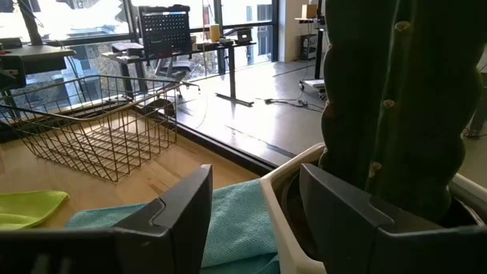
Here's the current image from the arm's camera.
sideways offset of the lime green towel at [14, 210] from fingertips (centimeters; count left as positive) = 32.4
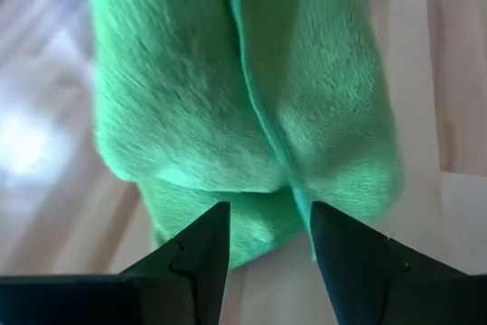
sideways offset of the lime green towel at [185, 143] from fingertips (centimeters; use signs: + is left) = 3.6
